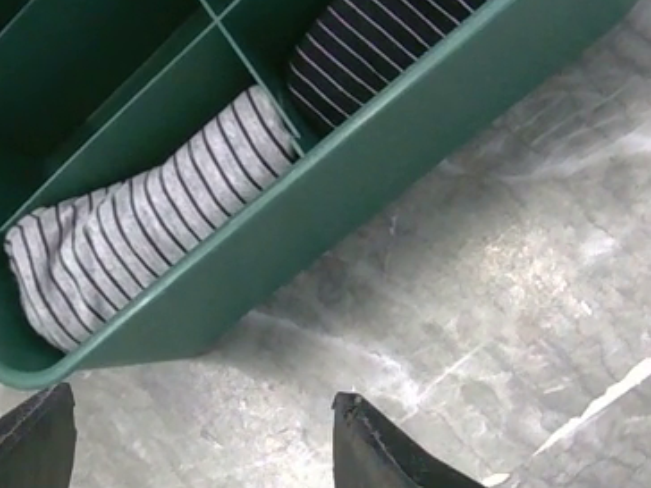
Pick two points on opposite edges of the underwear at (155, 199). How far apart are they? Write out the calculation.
True size ≈ 10.1 cm
Edge pixels: (22, 303), (276, 105)
Size in pixels = √((276 − 22)² + (303 − 105)²) = 322 px
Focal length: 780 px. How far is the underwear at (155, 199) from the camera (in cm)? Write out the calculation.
Depth = focal length × true size / size in pixels = 780 × 10.1 / 322 = 24.5 cm
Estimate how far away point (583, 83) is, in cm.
24.1
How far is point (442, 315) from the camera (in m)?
0.257
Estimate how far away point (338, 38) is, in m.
0.230
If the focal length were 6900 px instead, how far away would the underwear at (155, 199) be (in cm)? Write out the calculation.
Depth = focal length × true size / size in pixels = 6900 × 10.1 / 322 = 216.4 cm
